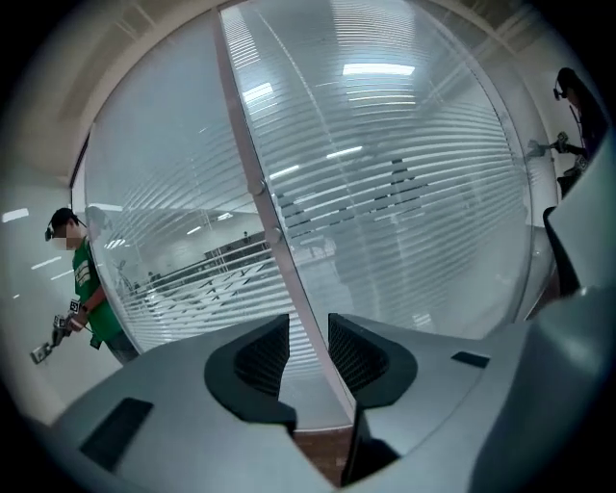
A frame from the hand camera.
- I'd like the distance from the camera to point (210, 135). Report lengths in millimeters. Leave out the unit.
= 255
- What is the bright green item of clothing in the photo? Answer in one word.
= Shirt
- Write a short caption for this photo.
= Gripper facing a striped glass partition
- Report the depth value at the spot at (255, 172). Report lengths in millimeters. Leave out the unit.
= 268
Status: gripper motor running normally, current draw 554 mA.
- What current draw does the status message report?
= 554 mA
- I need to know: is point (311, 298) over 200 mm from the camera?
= yes
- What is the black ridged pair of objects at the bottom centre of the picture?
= They are the jaws of the gripper that the camera is mounted on.
